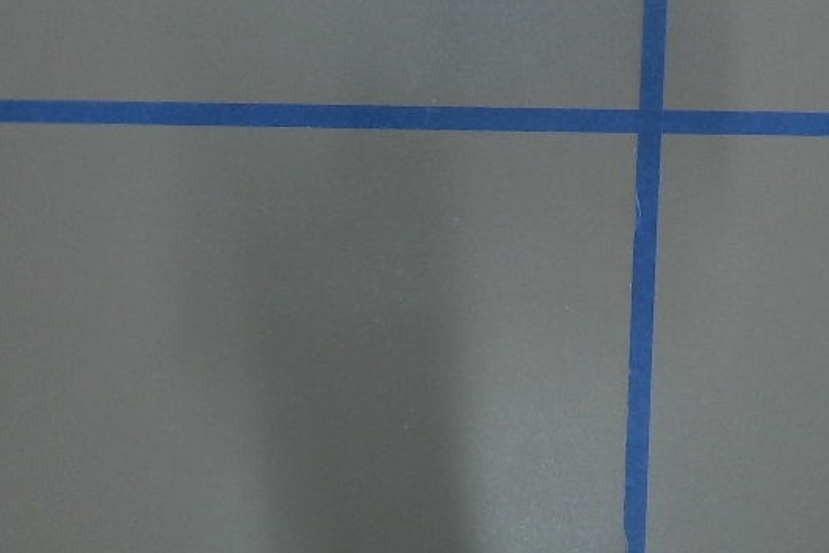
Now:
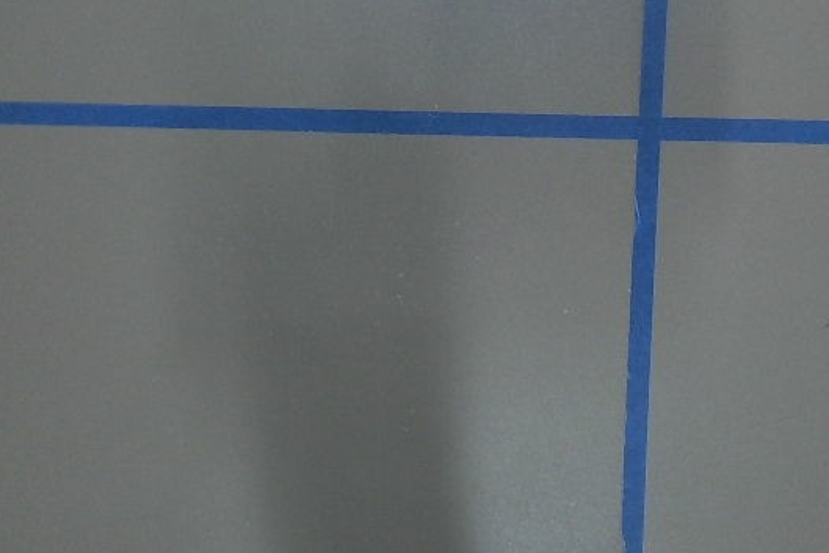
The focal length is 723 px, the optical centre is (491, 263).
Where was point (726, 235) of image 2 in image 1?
[728, 230]
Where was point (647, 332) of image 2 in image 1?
[649, 328]
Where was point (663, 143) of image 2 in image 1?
[664, 136]
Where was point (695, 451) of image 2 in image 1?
[697, 448]
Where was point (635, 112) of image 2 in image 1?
[635, 105]
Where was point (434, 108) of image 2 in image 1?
[433, 103]
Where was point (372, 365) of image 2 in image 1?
[371, 363]
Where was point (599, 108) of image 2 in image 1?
[599, 102]
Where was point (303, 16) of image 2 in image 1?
[299, 11]
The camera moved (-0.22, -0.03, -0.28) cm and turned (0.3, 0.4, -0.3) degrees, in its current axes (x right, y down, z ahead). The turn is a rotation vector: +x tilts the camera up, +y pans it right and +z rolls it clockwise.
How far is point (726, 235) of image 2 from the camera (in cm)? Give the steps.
Match in image 1: (728, 230)
Lens distortion: small
With the camera's turn undone = (728, 230) rotated by (-0.3, -0.4, 0.3) degrees = (723, 235)
Shift in x = 723 − 726 = -3 px, too small to triangulate
Estimated depth ≈ 31.8 cm
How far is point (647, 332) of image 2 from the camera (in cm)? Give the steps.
Match in image 1: (649, 328)
Lens distortion: small
With the camera's turn undone = (649, 328) rotated by (-0.3, -0.4, 0.3) degrees = (643, 333)
Shift in x = 643 − 647 = -4 px, too small to triangulate
Estimated depth ≈ 32.1 cm
